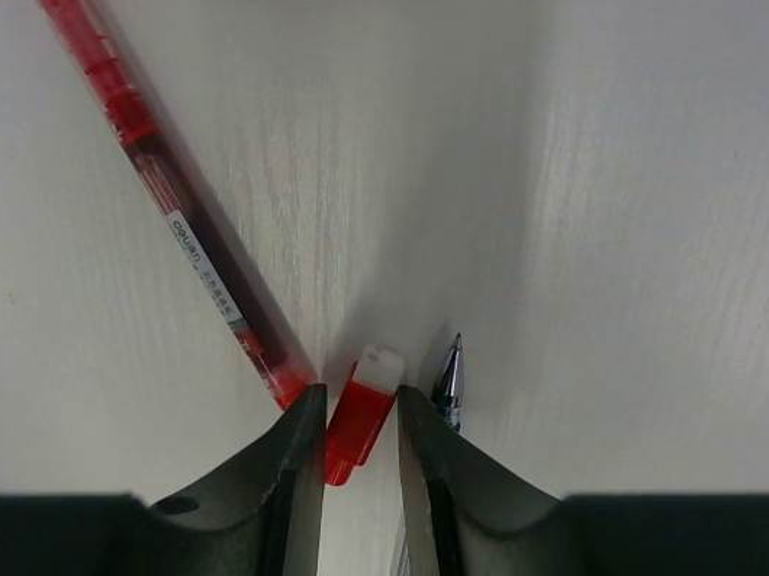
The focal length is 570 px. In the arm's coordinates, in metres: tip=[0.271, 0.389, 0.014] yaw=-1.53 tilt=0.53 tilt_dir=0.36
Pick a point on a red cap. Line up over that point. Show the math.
Red cap: at (364, 406)
Where the gripper would land: (361, 400)
Error right in the image ≈ 0.001 m
Error up in the image ≈ -0.001 m
Image right, in the arm's axes = (cos(yaw), sin(yaw)) = (cos(-1.53), sin(-1.53)) = (0.041, -0.999)
Image up, in the arm's axes = (-sin(yaw), cos(yaw)) = (0.999, 0.041)
Move = error right × image right + error up × image up = 0.001 × (0.041, -0.999) + (-0.001) × (0.999, 0.041) = (-0.001, -0.001) m
New position = tip + move = (0.271, 0.389) + (-0.001, -0.001) = (0.270, 0.388) m
Length of the move = √((-0.001)² + (-0.001)²) = 0.001 m
Lined up before moving (within 0.02 m)? 0.001 < 0.02, so yes
